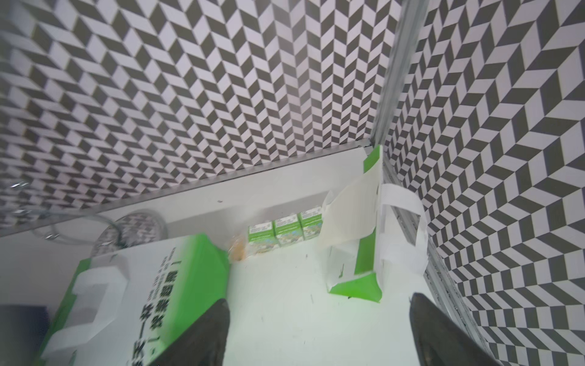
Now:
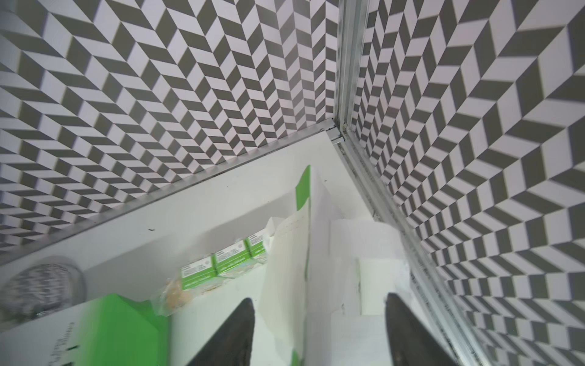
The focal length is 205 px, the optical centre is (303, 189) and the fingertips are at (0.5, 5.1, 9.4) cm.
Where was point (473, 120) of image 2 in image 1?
[483, 143]
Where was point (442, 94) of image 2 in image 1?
[462, 124]
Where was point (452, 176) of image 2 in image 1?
[466, 187]
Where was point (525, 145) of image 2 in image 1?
[518, 162]
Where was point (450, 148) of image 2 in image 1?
[466, 164]
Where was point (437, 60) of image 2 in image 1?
[460, 100]
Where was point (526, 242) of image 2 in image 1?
[519, 237]
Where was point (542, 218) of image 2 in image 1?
[530, 216]
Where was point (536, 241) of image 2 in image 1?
[527, 236]
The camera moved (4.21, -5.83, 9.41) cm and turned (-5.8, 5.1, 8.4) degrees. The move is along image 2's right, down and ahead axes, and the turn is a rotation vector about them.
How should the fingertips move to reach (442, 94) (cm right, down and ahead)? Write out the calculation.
Same point in image 1: (462, 124)
Lens distortion: small, but non-square pixels can throw off triangulation
Depth by eye ≈ 22.3 cm
Right of the camera ≈ 15.1 cm
Down from the camera ≈ -9.7 cm
From the fingertips = (right, down, depth) − fingertips = (15.1, -9.7, 22.3) − (0.5, 5.1, 9.4) = (14.6, -14.8, 12.9) cm
Would the fingertips close on that exact spot? no
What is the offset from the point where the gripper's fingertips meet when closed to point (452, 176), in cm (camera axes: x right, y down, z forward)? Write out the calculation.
Same point in image 1: (466, 187)
Lens distortion: small
Corrected for the turn = (466, 187) rotated by (5.8, -5.1, -8.4) degrees = (436, 146)
Parallax in y = 146 − 176 = -30 px
Pixels from centre = 146 − 189 = -43 px
Depth = (focal length × move down − pixels from centre × move ahead) / parallax = (205 × (-5.83) − (-43) × 9.41) / (-30) = (-1195.15 − (-404.63)) / (-30) = -790.52 / (-30) = 26.4 cm
Right of the camera = (x − centre x) × depth / focal length = (452 − 303) × 26.4 / 205 = 19.2 cm
Down from the camera = (y − centre y) × depth / focal length = (176 − 189) × 26.4 / 205 = -1.7 cm
From the fingertips = (right, down, depth) − fingertips = (19.2, -1.7, 26.4) − (0.5, 5.1, 9.4) = (18.7, -6.8, 17.0) cm
Would the fingertips close on that exact spot? no
